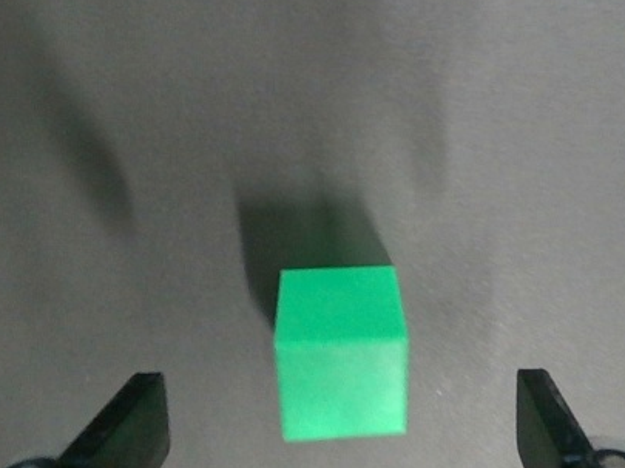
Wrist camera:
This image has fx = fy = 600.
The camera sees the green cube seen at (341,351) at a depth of 152 mm.
